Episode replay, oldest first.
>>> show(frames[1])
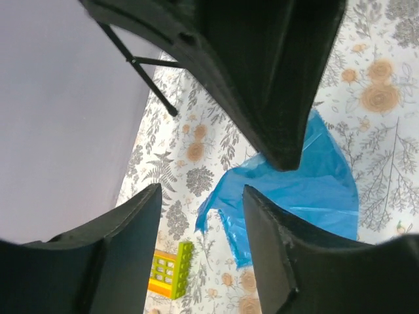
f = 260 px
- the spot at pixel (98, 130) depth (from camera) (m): 0.55
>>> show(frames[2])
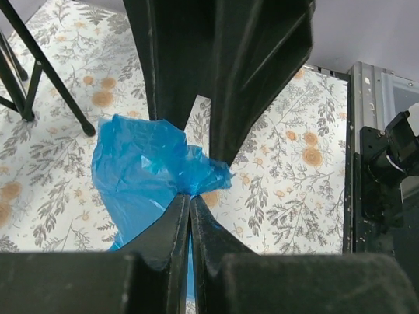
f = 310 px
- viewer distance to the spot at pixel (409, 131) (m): 0.47
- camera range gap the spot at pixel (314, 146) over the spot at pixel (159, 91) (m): 0.45
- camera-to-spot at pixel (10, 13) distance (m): 0.33
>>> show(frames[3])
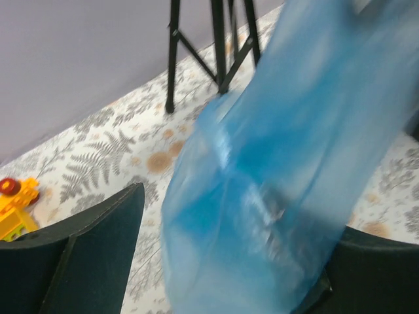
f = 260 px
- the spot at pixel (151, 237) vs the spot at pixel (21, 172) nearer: spot at pixel (151, 237)
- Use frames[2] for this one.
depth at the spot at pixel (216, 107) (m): 0.13
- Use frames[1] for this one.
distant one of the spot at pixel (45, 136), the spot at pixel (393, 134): spot at pixel (45, 136)
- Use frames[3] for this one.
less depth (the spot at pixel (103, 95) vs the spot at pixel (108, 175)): spot at pixel (108, 175)
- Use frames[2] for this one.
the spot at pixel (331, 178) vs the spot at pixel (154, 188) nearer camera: spot at pixel (154, 188)
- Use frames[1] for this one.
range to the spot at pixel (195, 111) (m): 0.53
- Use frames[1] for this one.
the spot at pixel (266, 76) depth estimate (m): 0.11
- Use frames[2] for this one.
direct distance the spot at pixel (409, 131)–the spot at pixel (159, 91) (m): 0.46
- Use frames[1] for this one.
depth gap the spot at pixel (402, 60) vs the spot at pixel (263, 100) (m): 0.24
